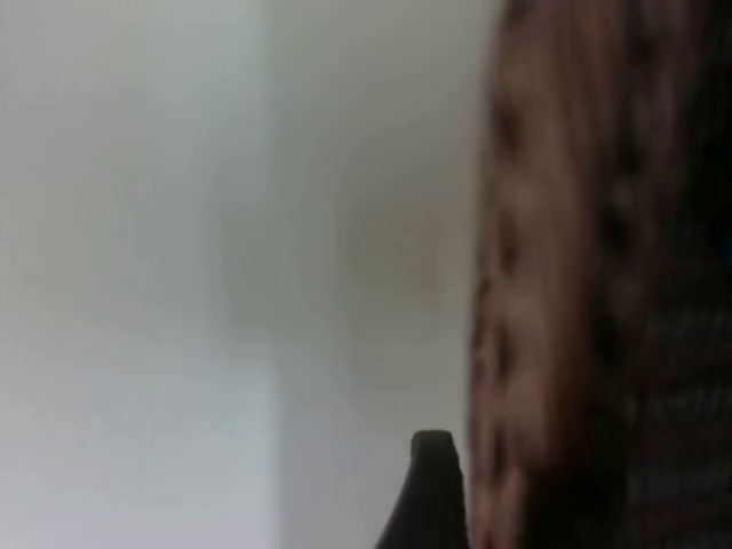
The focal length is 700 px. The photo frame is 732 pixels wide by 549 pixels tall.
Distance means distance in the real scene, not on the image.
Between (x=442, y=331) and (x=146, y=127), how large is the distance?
0.267ft

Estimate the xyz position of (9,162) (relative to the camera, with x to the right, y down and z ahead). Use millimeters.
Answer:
(-67, -23, 131)

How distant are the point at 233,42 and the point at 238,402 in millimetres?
76

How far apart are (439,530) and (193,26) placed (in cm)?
10.5

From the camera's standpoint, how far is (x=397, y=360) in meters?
0.169

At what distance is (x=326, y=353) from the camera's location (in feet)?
0.531

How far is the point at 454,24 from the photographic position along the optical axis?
0.512ft

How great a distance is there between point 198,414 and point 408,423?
0.168 ft

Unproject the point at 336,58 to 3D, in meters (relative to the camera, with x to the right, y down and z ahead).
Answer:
(-0.007, -0.048, 0.149)

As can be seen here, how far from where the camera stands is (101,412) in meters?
0.147

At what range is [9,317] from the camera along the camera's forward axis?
137mm

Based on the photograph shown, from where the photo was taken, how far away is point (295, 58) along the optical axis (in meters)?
0.146

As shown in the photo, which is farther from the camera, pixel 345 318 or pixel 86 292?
pixel 345 318

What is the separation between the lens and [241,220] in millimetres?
149

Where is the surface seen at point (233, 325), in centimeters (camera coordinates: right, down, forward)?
(-3.0, 0.8, 15.3)

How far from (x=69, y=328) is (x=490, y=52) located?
4.28 inches

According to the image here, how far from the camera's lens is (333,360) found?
0.163m

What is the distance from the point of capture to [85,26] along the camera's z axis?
13.1cm

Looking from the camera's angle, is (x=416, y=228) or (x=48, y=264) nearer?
(x=48, y=264)

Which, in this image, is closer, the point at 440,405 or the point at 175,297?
the point at 175,297

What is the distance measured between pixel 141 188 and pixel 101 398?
1.74 inches
